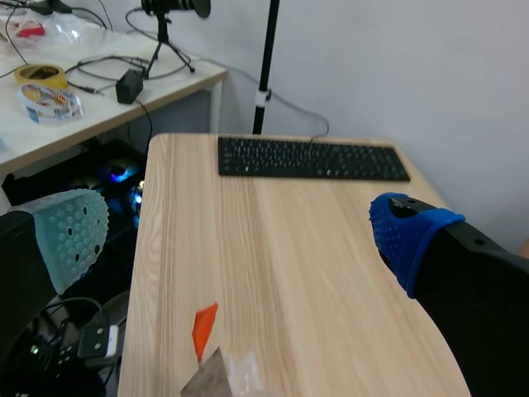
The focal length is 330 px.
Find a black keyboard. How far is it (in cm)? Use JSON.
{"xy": [312, 156], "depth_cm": 69.1}
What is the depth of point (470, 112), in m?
0.68
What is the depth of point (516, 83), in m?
0.62
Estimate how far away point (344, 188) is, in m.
0.65
